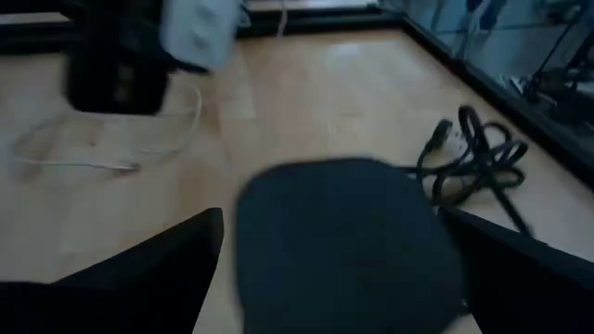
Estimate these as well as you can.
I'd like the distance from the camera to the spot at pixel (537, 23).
The spot at pixel (537, 23) sits about 3243mm away.
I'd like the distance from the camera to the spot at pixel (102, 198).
The spot at pixel (102, 198) sits about 269mm away.
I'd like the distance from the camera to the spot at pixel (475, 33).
The spot at pixel (475, 33) sits about 3031mm away.
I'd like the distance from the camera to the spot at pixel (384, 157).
The spot at pixel (384, 157) sits about 322mm away.
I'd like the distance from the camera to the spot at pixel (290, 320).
The spot at pixel (290, 320) sits about 65mm away.
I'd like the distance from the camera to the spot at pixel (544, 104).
The spot at pixel (544, 104) sits about 2090mm away.
